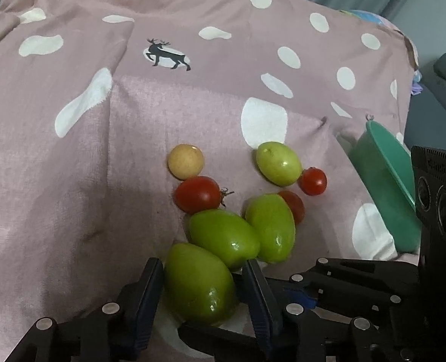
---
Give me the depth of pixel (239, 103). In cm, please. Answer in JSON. {"result_cm": 23.3}
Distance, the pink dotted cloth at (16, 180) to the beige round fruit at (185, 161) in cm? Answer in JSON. {"result_cm": 12.4}
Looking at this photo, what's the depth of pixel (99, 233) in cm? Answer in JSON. {"result_cm": 10.0}
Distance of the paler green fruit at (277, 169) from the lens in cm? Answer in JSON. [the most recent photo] {"result_cm": 20.3}
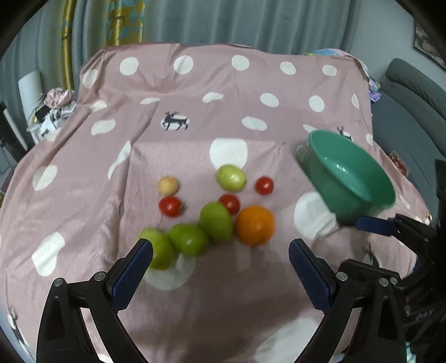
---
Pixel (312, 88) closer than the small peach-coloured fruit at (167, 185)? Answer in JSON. {"result": false}
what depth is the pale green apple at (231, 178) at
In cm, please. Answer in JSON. {"result_cm": 23.5}
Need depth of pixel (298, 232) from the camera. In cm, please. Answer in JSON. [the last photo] {"result_cm": 20.6}
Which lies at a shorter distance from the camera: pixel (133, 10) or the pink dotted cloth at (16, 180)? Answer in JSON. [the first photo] {"result": "pink dotted cloth at (16, 180)"}
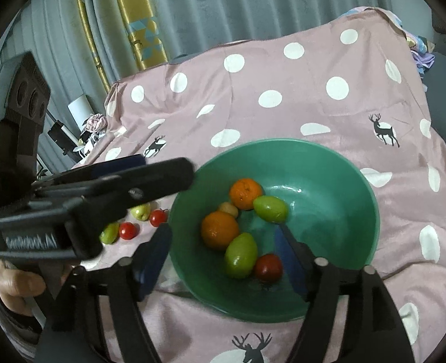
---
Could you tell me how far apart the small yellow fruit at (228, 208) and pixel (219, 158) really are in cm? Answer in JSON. {"result_cm": 6.5}
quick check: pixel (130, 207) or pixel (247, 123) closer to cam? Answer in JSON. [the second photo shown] {"result": "pixel (130, 207)"}
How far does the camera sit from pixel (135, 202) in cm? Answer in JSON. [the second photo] {"result_cm": 20.1}
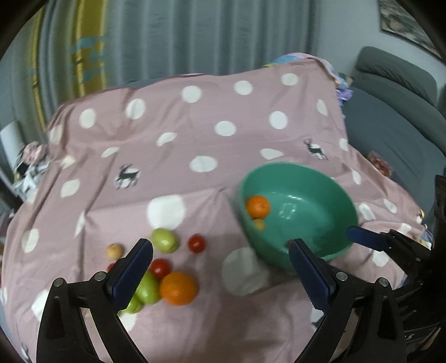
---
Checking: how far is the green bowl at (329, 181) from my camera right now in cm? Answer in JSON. {"result_cm": 28.4}
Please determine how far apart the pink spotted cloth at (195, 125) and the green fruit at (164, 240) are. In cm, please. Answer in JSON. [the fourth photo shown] {"result_cm": 42.0}
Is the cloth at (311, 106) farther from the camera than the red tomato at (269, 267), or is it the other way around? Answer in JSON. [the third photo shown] {"result": "cloth"}
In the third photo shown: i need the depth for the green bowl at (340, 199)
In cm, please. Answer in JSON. {"result_cm": 17.9}
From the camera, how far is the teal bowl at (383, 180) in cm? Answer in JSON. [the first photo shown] {"result_cm": 22.2}
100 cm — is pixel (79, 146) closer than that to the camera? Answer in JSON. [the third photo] {"result": true}
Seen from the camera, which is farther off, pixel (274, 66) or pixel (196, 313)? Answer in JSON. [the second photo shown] {"result": "pixel (274, 66)"}
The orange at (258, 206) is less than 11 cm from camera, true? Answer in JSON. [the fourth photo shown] {"result": false}
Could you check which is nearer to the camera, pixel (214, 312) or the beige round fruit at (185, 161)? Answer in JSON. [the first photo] {"result": "pixel (214, 312)"}
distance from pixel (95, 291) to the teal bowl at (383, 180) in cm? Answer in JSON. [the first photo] {"result_cm": 28.2}
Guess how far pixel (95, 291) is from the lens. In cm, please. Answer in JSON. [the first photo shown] {"result_cm": 8.2}
